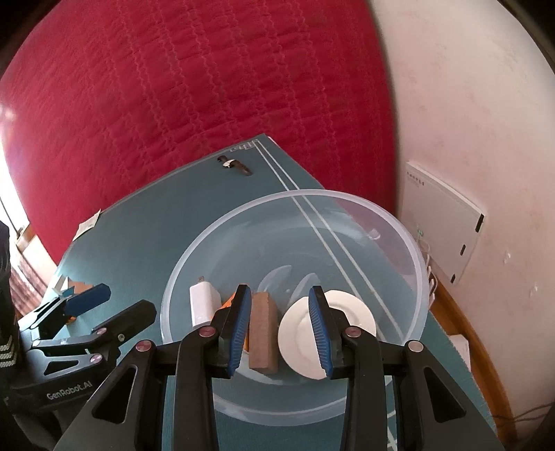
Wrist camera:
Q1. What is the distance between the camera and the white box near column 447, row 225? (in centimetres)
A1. 58.2 cm

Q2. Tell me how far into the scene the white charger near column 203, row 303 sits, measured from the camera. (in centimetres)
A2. 16.5 cm

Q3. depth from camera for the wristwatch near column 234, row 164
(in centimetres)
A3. 43.3 cm

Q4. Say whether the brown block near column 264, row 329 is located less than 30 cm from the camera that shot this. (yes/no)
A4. yes

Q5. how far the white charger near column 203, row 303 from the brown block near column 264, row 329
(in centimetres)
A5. 6.1 cm

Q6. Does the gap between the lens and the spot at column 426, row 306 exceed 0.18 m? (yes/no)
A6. no

